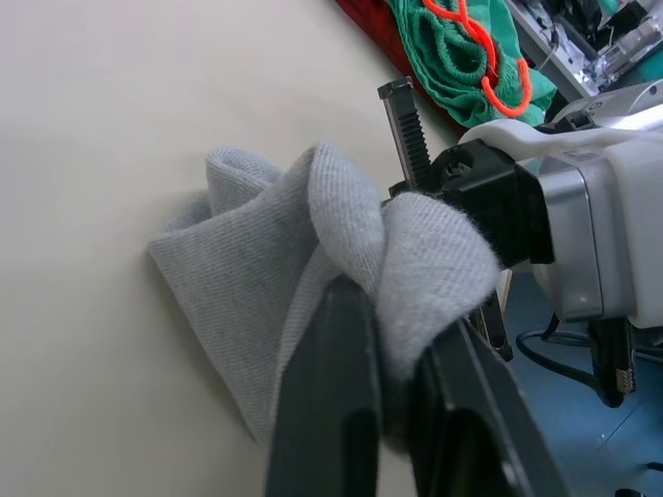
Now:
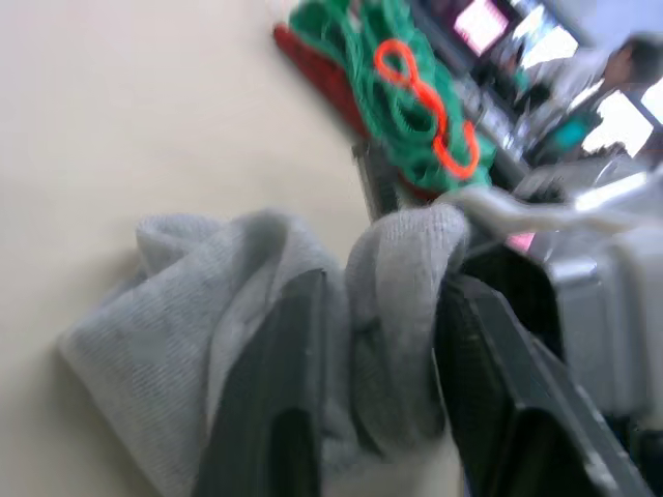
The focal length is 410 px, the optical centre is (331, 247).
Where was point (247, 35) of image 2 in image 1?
out of view
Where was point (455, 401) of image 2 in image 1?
on the gripper
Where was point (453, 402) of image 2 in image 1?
on the gripper
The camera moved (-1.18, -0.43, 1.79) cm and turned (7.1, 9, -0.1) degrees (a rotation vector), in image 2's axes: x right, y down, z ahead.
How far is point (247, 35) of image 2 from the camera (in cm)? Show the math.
Same point in image 1: out of view, so can't triangulate
Depth by eye ≈ 28.4 cm
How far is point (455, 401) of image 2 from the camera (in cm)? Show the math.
Same point in image 1: it moves with the camera, so can't triangulate
Depth by eye ≈ 7.3 cm
